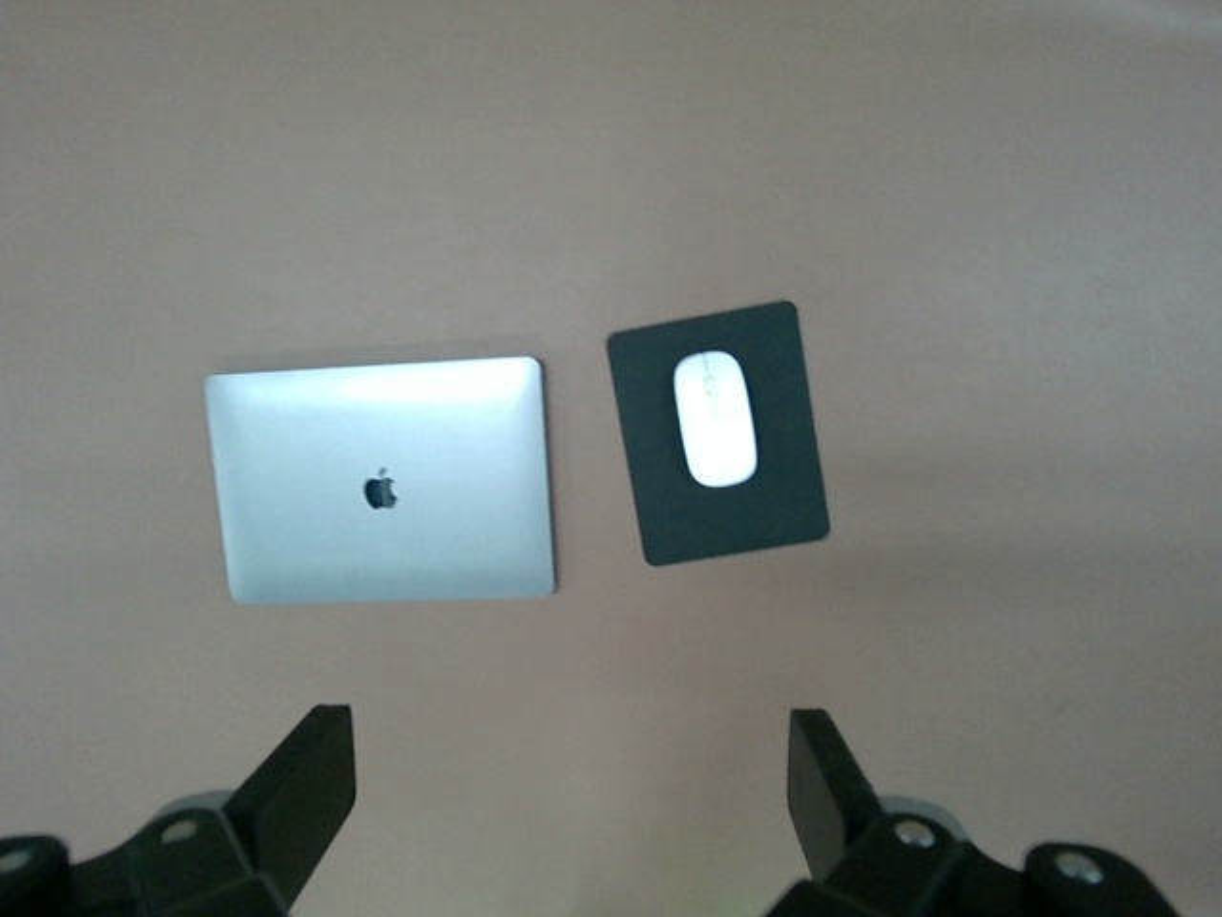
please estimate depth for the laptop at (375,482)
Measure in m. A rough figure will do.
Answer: 0.66 m
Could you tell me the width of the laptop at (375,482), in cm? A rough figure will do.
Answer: 21 cm
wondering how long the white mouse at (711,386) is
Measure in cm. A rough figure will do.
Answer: 11 cm
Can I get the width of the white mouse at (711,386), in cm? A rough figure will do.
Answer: 6 cm
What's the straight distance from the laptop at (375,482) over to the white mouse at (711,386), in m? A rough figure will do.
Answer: 0.31 m
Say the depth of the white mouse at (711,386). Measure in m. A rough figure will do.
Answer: 0.61 m
